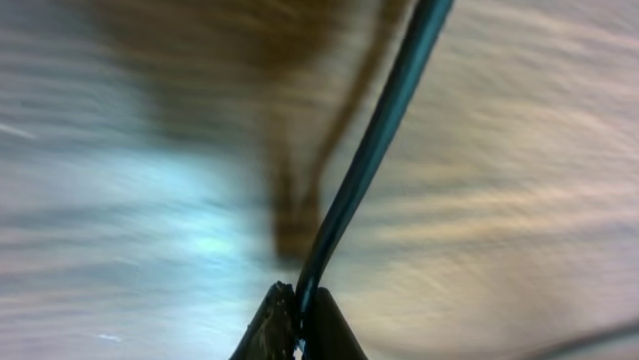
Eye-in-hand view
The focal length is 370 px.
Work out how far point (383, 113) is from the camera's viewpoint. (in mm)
71 millimetres

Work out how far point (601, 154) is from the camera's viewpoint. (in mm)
92 millimetres

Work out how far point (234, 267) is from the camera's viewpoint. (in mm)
101 millimetres

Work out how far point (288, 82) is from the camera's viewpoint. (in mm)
63 millimetres

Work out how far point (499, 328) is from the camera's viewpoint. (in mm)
170 millimetres

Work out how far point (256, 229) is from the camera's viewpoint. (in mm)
90 millimetres

